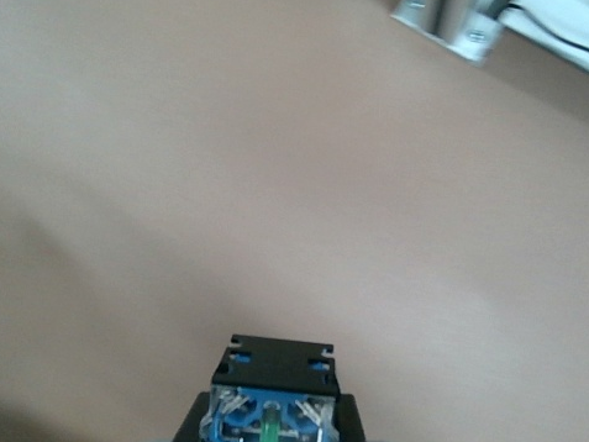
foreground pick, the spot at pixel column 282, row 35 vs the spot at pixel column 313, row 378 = The spot at pixel column 313, row 378
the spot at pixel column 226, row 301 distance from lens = 38.6 centimetres
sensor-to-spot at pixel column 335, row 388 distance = 12.7 centimetres
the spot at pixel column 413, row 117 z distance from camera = 39.8 centimetres
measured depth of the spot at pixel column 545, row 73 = 39.0 centimetres
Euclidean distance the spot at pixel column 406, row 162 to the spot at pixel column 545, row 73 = 13.6 centimetres
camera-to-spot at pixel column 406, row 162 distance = 39.0 centimetres
